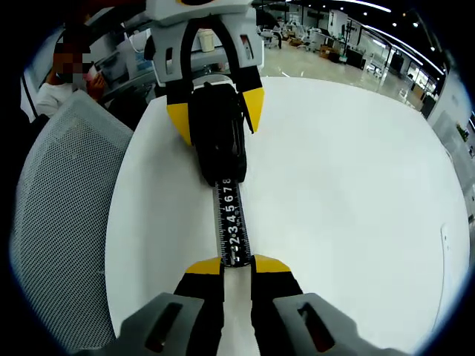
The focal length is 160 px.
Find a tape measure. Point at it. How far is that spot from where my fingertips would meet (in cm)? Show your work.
Where the fingertips would meet: pixel (244, 254), depth ~ 12.5 cm
Tape measure: pixel (230, 215), depth ~ 13.7 cm
Ahead = object depth - fingertip depth = 13.7 - 12.5 = 1.2 cm
Right of the fingertips ~ -1.2 cm
Down from the fingertips ~ -3.3 cm
Total distance = sqrt(ahead**2 + right**2 + down**2) = sqrt(1.2**2 + (-1.2)**2 + (-3.3)**2) = 3.7 cm
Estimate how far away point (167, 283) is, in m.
0.120
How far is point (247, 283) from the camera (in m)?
0.119
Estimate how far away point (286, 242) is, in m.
0.135
